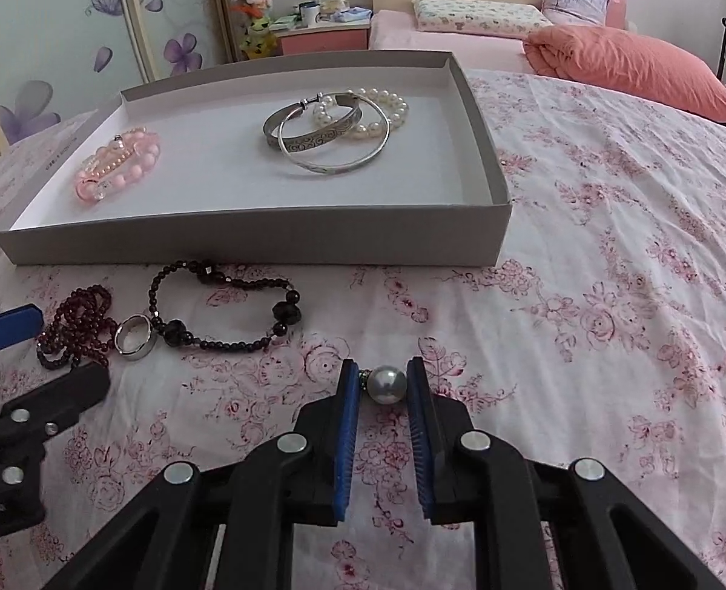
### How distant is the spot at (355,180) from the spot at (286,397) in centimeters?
12.2

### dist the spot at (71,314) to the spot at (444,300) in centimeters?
18.4

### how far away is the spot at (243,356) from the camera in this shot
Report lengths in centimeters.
13.9

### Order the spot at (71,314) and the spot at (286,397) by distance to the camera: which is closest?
spot at (286,397)

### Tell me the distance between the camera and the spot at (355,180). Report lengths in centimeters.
19.7

